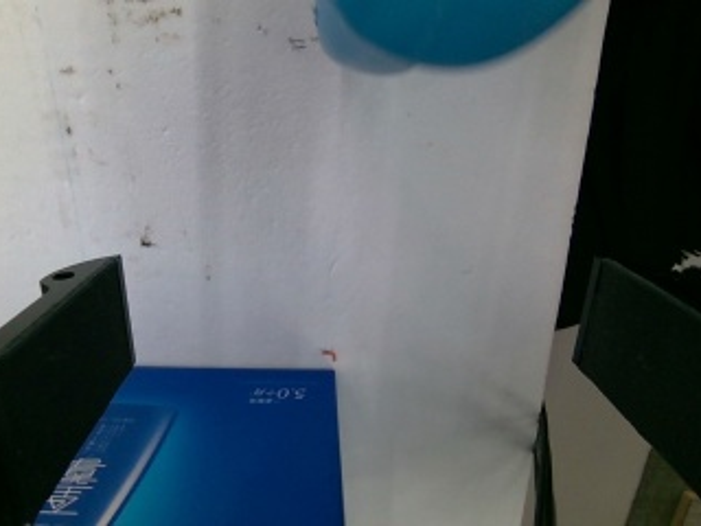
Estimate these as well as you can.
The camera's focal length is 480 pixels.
Give me the range from the camera to pixel 434,88. [meters] A rough figure will do. -> 0.26
Which sits closer to the camera, the box at 209,450 or pixel 542,198, in this frame? -> box at 209,450
Which object, pixel 60,97 or pixel 533,380, has more distance to the camera? -> pixel 533,380
What depth does the camera see pixel 513,229 at, in meters? A rough figure will do. -> 0.29
Give me the range from the camera to pixel 461,450. [meters] A rough figure will do. -> 0.34
Checking: how far is pixel 656,305 from my camera right now, in meters? A rough figure will do. -> 0.08
Please determine how far apart pixel 434,88 and the box at 209,450 are. [meters] A rough figure will do. -> 0.23
